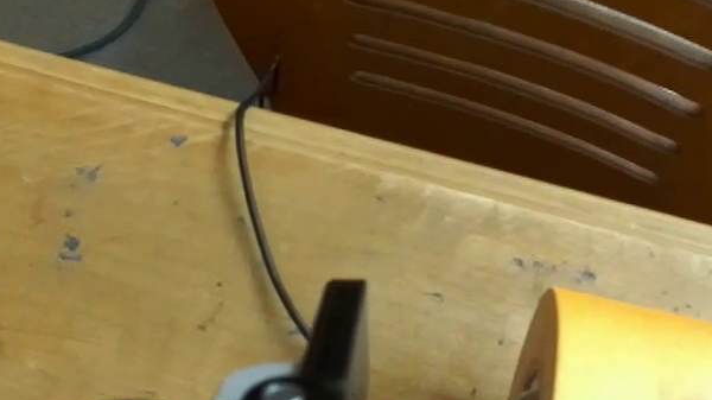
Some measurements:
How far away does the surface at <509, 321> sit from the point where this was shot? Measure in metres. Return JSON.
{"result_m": 0.280}
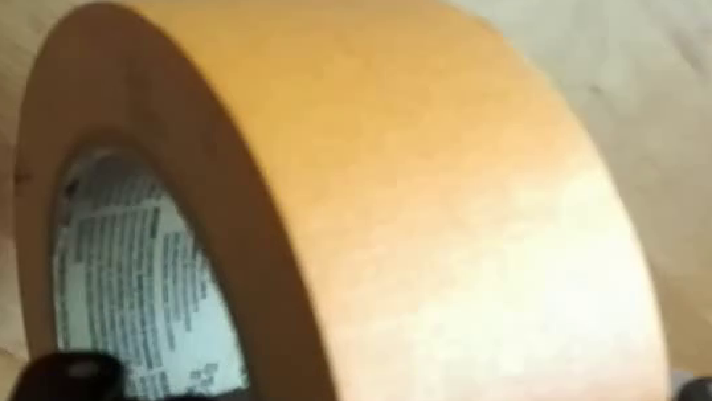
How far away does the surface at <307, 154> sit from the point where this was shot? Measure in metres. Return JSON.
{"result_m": 0.118}
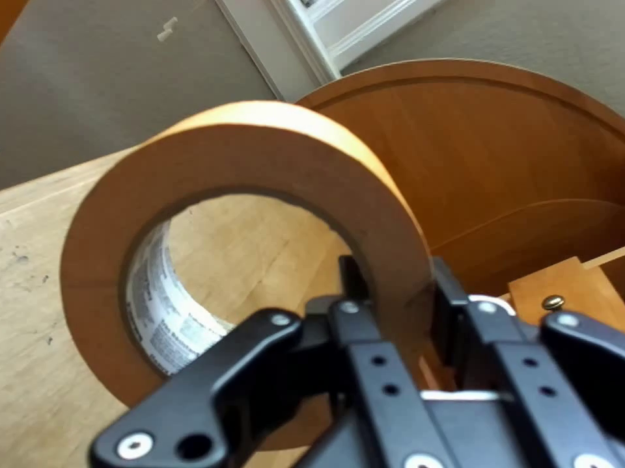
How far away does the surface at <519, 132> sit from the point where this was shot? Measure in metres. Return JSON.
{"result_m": 0.620}
